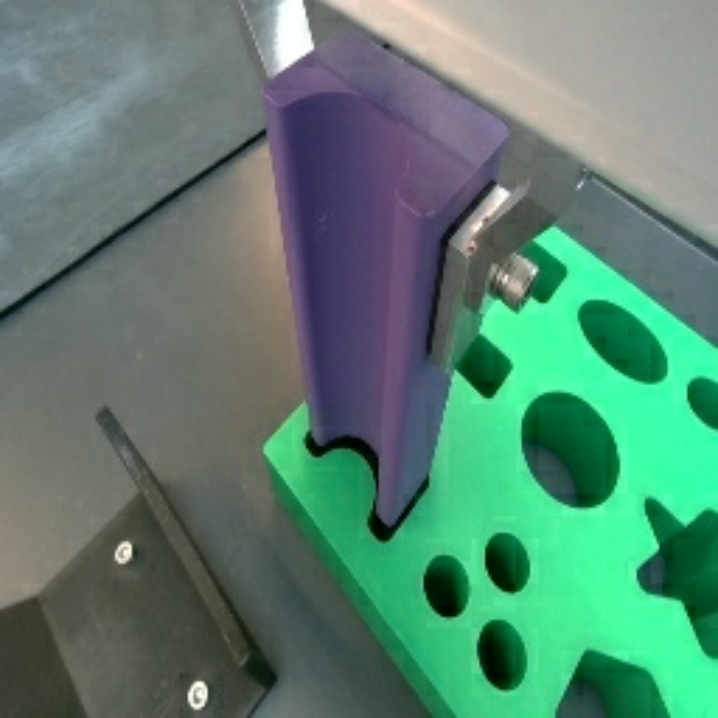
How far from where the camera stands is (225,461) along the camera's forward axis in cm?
28.2

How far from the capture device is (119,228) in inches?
14.50

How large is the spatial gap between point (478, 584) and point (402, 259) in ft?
0.480

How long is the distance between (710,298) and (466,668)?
1.021 ft

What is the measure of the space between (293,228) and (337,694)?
0.608 feet

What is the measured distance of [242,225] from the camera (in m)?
0.374

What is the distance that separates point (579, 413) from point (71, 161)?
15.79 inches

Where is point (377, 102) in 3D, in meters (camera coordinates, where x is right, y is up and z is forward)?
(0.007, 0.050, 0.112)

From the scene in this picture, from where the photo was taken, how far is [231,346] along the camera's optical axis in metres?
0.321

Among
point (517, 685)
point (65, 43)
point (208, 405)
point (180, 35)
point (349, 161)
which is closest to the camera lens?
point (349, 161)

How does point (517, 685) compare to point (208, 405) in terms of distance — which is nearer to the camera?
point (517, 685)

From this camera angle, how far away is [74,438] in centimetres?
28.8

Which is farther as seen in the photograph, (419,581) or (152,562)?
(152,562)

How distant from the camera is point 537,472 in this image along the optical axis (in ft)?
0.903

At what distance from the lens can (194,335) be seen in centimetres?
32.5

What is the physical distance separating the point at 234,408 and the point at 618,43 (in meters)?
0.272

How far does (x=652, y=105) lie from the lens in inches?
2.39

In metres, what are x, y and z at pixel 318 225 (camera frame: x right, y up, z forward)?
(-0.010, 0.032, 0.140)

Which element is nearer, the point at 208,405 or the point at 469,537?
the point at 469,537

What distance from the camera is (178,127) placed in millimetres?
389

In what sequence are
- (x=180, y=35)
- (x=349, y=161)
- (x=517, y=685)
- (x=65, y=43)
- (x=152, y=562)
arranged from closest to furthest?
(x=349, y=161) < (x=517, y=685) < (x=152, y=562) < (x=65, y=43) < (x=180, y=35)

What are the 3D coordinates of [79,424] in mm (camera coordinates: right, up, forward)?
(-183, -34, 293)
